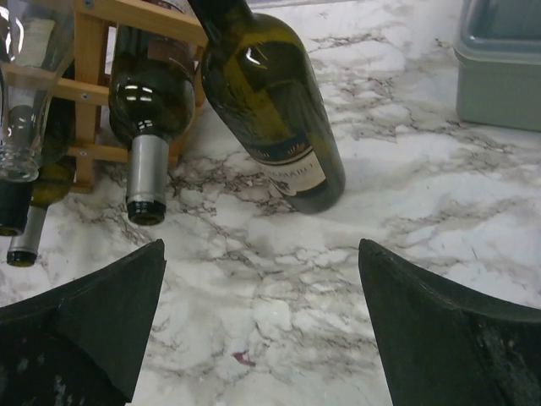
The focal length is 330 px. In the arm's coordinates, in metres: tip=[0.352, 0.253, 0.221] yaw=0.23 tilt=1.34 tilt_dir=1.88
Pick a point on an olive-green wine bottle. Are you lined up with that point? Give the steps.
Olive-green wine bottle: pixel (53, 183)
Spot straight below the gripper: (337, 312)
Offset right in the image ≈ -0.333 m
Offset up in the image ≈ 0.166 m
Image right, in the arm's axes = (cos(yaw), sin(yaw)) = (cos(0.23), sin(0.23)) = (0.974, 0.228)
Image up, in the arm's axes = (-sin(yaw), cos(yaw)) = (-0.228, 0.974)
Move = offset right · image right + offset up · image up = -0.333 · (0.974, 0.228) + 0.166 · (-0.228, 0.974) = (-0.362, 0.086) m
New position = tip + move = (0.352, 0.253) + (-0.362, 0.086) = (-0.010, 0.339) m
Length of the move = √((-0.362)² + 0.086²) = 0.372 m
Lined up (within 0.02 m)? 0.372 ≥ 0.02, so no
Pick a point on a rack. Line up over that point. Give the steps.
Rack: pixel (96, 16)
Spot straight below the gripper: (337, 312)
Offset right in the image ≈ -0.127 m
Offset up in the image ≈ 0.196 m
Image right, in the arm's axes = (cos(yaw), sin(yaw)) = (cos(0.23), sin(0.23)) = (0.974, 0.228)
Image up, in the arm's axes = (-sin(yaw), cos(yaw)) = (-0.228, 0.974)
Move = offset right · image right + offset up · image up = -0.127 · (0.974, 0.228) + 0.196 · (-0.228, 0.974) = (-0.168, 0.162) m
New position = tip + move = (0.352, 0.253) + (-0.168, 0.162) = (0.184, 0.415) m
Length of the move = √((-0.168)² + 0.162²) = 0.233 m
Lined up before the move (within 0.02 m)? 0.233 ≥ 0.02, so no
